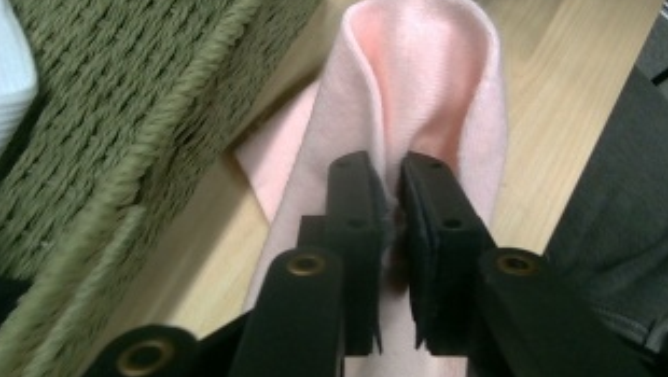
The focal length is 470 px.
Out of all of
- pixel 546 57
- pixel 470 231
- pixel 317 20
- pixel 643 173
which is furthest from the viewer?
pixel 643 173

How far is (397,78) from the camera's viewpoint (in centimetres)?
12.6

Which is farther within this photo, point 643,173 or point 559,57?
point 643,173

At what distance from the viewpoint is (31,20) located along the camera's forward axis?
0.220 m

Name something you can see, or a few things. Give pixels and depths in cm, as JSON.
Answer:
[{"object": "basket", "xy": [151, 54], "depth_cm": 23.3}, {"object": "pink sock", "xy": [423, 65], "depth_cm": 12.3}]

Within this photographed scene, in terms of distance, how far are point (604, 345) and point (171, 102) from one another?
10.8cm

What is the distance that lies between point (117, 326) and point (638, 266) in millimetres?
394

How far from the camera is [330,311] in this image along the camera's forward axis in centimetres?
6.3

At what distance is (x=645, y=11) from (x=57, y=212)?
391 millimetres

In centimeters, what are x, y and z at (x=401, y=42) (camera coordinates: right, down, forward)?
(1.8, -3.9, 12.1)

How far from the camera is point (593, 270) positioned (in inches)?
15.38

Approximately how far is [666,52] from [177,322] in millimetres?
1490

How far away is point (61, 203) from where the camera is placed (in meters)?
0.218

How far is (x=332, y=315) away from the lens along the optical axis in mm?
62

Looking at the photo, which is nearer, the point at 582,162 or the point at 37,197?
the point at 37,197

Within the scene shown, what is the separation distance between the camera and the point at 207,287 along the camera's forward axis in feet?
0.776

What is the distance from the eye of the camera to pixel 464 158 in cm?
12.2

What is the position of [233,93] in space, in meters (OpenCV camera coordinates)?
(-0.037, -0.035, 0.173)
